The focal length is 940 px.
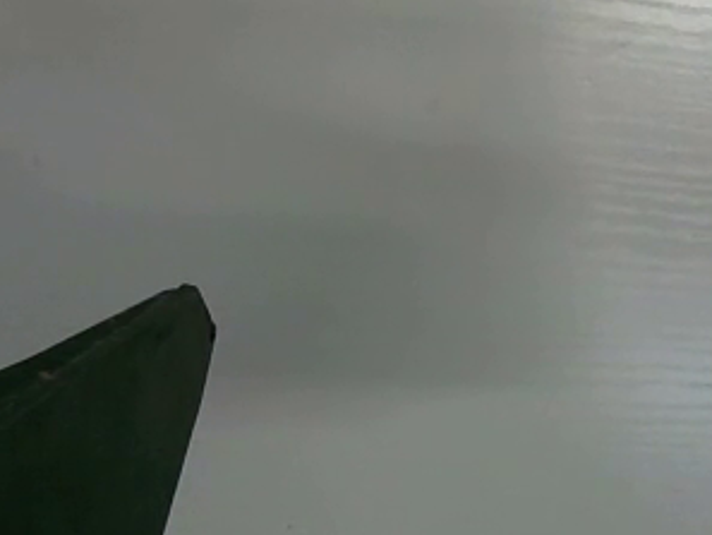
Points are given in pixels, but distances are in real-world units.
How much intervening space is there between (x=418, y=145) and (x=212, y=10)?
0.056m

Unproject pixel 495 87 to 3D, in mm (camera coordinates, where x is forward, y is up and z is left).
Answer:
(221, 43, -33)

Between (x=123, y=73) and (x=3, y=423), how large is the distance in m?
0.142

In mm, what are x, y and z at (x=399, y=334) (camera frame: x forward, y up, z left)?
(242, -17, -11)

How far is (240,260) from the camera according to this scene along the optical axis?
238 millimetres

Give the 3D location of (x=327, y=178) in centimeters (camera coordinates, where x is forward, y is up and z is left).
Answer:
(23.0, 2.2, 0.6)

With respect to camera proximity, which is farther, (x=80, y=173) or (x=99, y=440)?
(x=80, y=173)

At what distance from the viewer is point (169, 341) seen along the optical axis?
140mm

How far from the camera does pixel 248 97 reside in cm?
22.6

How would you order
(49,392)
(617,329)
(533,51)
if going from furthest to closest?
(617,329), (533,51), (49,392)

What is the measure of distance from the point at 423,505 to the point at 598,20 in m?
0.134

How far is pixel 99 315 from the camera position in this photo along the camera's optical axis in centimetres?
24.5

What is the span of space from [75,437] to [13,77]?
0.139 metres

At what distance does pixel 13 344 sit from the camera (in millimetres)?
249

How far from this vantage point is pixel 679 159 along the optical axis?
0.223 meters

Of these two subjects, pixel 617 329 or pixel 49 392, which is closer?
pixel 49 392

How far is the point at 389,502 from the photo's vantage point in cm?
25.7

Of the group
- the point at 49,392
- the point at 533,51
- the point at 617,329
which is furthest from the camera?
the point at 617,329

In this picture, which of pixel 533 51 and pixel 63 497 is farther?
pixel 533 51

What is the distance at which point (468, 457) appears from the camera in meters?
0.251

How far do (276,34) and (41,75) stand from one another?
54 mm

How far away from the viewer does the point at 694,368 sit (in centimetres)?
24.0

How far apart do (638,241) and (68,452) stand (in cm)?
15.8
